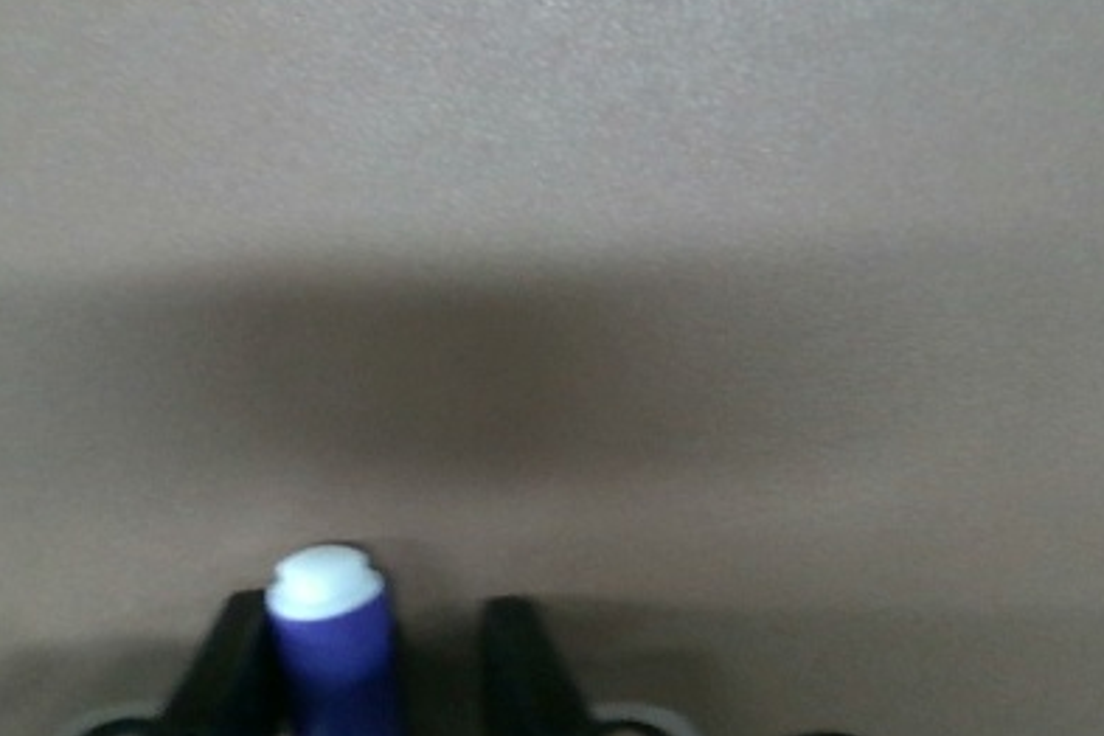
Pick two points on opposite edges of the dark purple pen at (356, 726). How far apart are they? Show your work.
Physical size ≈ 1.4 cm
Opposite edges: (293, 734), (401, 721)
Apparent size = √((401 − 293)² + (734 − 721)²) = 109 px
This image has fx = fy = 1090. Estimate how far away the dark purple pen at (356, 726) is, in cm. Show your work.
Distance from the camera = focal length × physical size / apparent size = 1090 × 1.4 / 109 = 14.0 cm
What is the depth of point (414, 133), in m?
0.146
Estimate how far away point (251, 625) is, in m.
0.146
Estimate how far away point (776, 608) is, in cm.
14.9
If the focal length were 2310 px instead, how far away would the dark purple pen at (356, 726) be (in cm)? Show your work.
Distance from the camera = focal length × physical size / apparent size = 2310 × 1.4 / 109 = 29.7 cm
